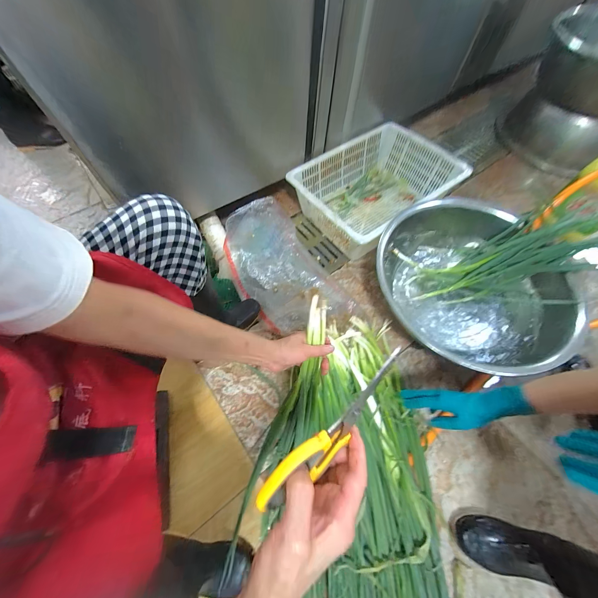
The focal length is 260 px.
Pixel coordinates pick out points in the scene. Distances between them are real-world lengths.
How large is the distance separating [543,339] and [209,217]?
115.0cm

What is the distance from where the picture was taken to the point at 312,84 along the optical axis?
114.0 centimetres

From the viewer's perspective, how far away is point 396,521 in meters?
0.584

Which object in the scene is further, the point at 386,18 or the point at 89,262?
the point at 386,18

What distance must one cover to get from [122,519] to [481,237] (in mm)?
1150

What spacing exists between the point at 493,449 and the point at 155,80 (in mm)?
1659

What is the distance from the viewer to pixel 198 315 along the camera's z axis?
1.226 feet

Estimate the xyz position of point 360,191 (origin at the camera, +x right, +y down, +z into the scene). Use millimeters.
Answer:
(278, -491, 1169)

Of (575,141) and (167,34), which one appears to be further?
(575,141)

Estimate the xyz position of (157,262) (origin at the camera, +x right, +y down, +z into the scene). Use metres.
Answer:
(-0.225, -0.058, 0.409)

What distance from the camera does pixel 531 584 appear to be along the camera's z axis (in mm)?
572

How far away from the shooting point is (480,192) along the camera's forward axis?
1.165 m

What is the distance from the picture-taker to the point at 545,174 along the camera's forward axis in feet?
4.150

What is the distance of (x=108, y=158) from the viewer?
1.064 m

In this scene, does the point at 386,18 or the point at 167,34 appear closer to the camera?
the point at 167,34

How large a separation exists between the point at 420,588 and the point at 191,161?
1.636m

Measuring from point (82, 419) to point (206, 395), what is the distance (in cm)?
46.8

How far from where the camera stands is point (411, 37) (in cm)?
101.9

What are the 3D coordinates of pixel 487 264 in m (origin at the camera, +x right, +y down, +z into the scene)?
(0.598, -0.111, 0.814)

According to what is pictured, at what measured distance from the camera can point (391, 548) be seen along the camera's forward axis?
21.85 inches

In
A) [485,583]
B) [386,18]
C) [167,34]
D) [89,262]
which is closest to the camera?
[89,262]

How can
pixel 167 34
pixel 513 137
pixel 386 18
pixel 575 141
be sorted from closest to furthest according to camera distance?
1. pixel 167 34
2. pixel 386 18
3. pixel 575 141
4. pixel 513 137

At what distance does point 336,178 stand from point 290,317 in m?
0.690
